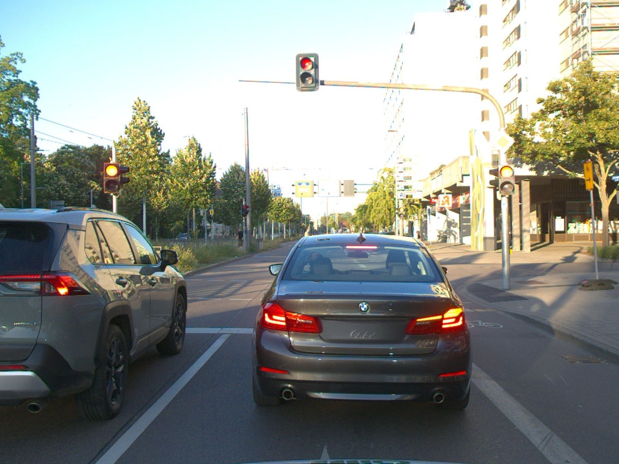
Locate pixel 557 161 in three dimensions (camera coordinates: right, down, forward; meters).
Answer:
(14.51, -3.96, 36.09)

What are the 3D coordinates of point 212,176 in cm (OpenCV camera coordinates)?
(-541, -296, 3522)

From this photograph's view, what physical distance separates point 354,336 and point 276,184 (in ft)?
233

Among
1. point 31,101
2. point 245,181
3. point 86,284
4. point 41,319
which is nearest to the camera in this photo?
point 41,319

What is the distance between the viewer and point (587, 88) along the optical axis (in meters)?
31.0

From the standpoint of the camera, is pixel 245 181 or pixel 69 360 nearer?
pixel 69 360

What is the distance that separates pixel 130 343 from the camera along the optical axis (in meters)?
5.55

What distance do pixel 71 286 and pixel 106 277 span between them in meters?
0.68

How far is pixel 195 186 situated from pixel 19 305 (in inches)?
1196

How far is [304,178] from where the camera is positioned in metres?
75.4

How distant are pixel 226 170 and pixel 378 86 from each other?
36.5 meters

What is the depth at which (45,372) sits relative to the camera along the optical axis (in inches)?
166

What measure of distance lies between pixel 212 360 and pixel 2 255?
10.9 ft

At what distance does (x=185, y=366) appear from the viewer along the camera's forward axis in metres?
7.17

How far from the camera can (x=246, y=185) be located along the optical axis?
169 ft

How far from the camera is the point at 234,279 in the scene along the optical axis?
64.1 feet

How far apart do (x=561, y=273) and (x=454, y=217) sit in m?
42.1

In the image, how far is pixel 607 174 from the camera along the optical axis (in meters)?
35.9

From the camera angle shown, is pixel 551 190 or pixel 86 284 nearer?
pixel 86 284

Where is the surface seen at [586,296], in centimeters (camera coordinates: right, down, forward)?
(600, 133, 1336)

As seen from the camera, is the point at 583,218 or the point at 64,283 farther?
the point at 583,218

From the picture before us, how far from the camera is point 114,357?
5.10 meters

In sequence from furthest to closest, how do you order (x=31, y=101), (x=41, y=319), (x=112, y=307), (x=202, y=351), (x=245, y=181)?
(x=31, y=101), (x=245, y=181), (x=202, y=351), (x=112, y=307), (x=41, y=319)
